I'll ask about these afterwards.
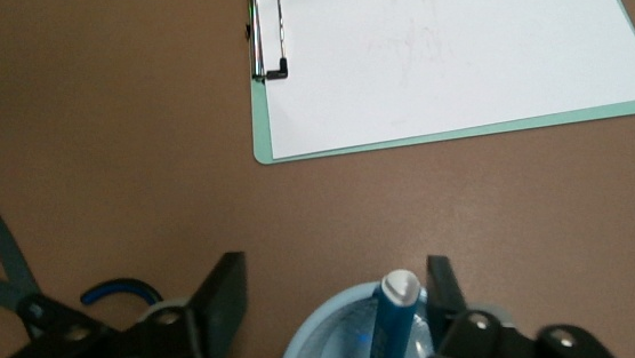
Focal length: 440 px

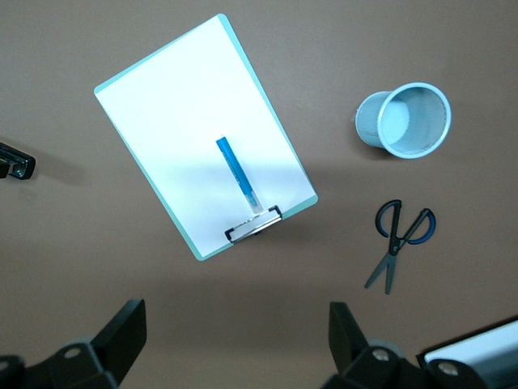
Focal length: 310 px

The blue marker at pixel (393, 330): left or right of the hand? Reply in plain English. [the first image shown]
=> Right.
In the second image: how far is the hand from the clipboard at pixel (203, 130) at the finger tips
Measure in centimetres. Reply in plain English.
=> That's about 35.5 cm.
